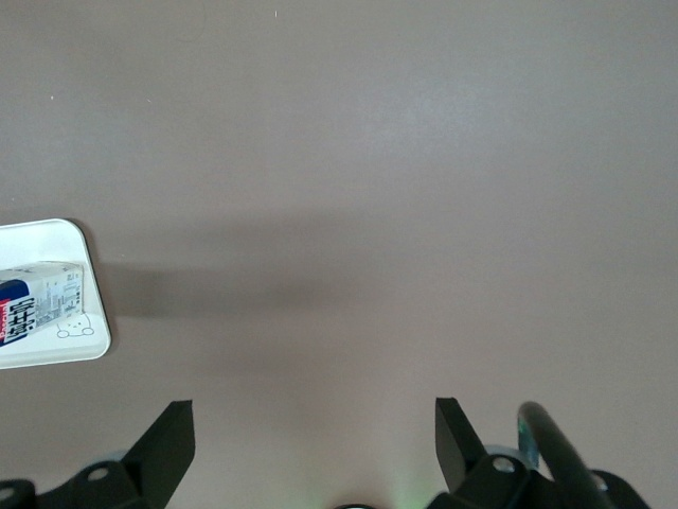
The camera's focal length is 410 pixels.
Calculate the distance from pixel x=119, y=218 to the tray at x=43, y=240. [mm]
118 mm.
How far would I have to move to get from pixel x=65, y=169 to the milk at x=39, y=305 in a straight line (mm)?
195 mm.
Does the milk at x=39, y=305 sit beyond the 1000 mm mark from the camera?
No.
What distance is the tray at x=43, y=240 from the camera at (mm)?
595 mm.
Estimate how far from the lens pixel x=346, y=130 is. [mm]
550 mm.
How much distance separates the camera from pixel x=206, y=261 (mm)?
600 mm.
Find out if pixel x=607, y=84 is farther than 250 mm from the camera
Yes.
